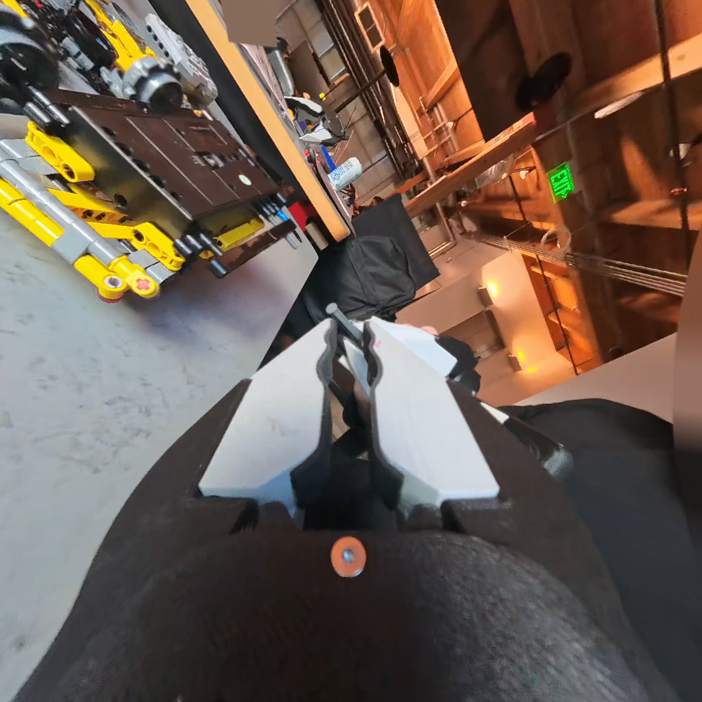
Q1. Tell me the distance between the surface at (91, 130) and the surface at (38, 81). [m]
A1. About 0.039 metres apart.

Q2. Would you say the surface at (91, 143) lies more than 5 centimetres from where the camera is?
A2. yes

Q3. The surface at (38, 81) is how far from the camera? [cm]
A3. Its depth is about 12.6 centimetres.

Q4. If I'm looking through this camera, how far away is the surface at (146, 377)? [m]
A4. Its depth is about 0.132 metres.

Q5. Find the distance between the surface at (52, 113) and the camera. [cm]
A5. The camera is 11.9 centimetres from the surface at (52, 113).

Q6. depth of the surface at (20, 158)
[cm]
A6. Looks like 11.7 centimetres.

